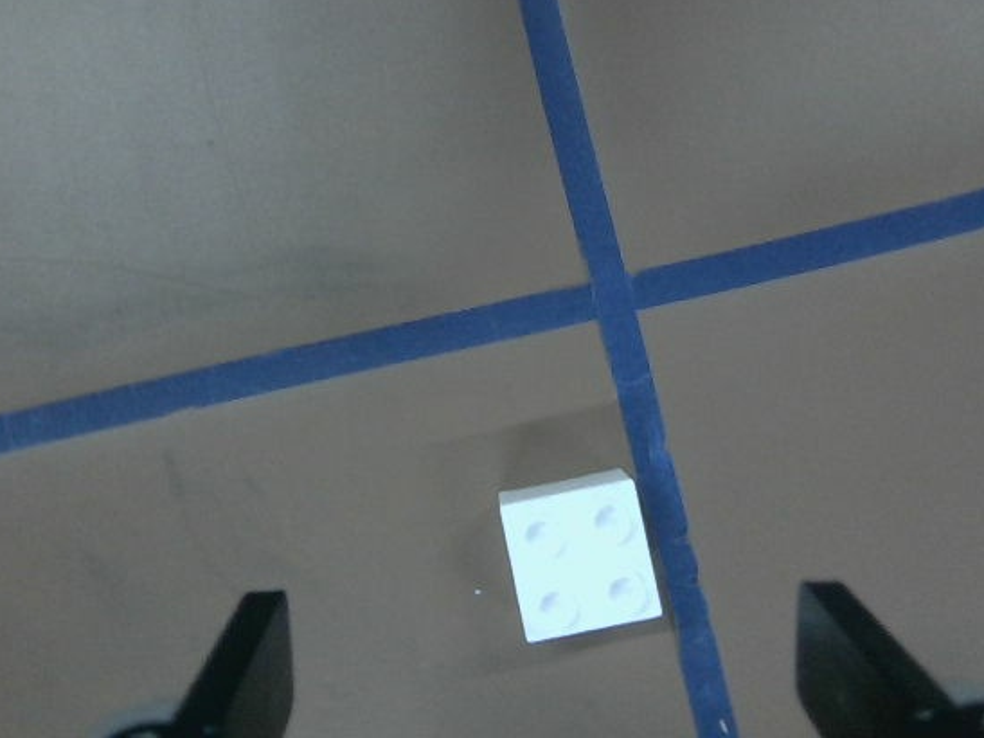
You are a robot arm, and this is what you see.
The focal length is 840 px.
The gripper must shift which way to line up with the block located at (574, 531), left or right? right
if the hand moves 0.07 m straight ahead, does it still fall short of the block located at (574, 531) no
